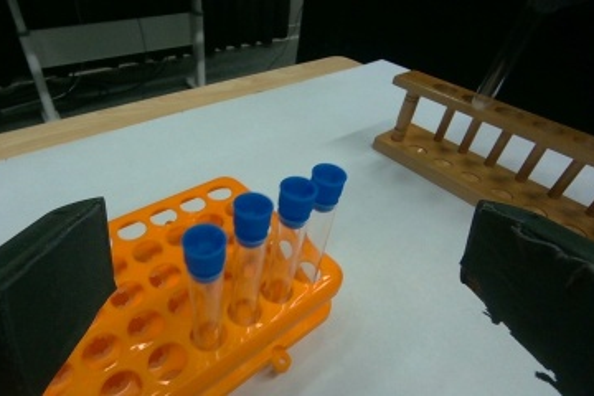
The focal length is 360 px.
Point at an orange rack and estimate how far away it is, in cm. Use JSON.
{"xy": [137, 357], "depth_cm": 16.6}
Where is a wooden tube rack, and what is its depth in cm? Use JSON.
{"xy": [469, 175], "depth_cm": 35.4}
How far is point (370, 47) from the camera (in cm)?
121.6
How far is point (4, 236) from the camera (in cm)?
28.1
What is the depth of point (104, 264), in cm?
8.2
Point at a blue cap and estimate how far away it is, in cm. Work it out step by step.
Position in the image: (205, 236)
Edges: (203, 225), (203, 281)
Size in pixels = 281 - 225 = 56 px
True size: about 2.0 cm
Depth = focal length * true size / size in pixels = 360 * 2.0 / 56 = 12.9 cm
